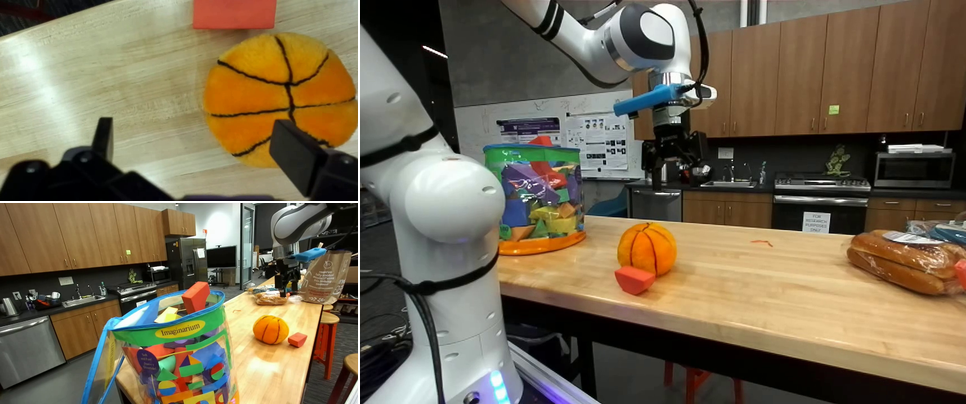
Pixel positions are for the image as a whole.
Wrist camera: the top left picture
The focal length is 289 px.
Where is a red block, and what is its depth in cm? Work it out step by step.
Location: (235, 10)
Edge pixels: (193, 9), (275, 9)
Size in the image = 275 - 193 = 82 px
Real size ≈ 8.0 cm
Depth = focal length · real size / size in the image = 289 · 8.0 / 82 = 28.2 cm
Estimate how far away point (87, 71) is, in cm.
36.7
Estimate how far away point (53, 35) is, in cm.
36.1
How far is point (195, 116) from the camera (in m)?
0.36
